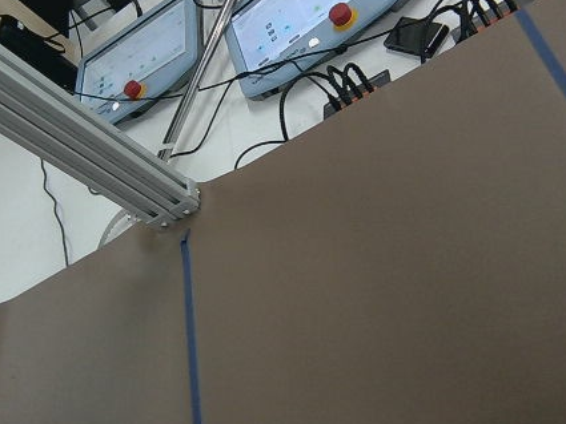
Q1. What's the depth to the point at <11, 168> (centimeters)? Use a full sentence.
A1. Seen from the camera, the point at <11, 168> lies at a depth of 122.3 cm.

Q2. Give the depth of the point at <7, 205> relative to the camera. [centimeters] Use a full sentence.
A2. The camera is separated from the point at <7, 205> by 116.2 cm.

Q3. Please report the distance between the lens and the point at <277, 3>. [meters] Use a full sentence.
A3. The point at <277, 3> is at a depth of 0.900 m.

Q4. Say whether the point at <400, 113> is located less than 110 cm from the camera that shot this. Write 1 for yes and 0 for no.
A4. 1

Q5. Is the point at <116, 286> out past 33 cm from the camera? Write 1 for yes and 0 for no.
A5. 1

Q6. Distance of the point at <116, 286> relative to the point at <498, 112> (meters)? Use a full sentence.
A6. Between the point at <498, 112> and the point at <116, 286>, the distance is 0.447 m.

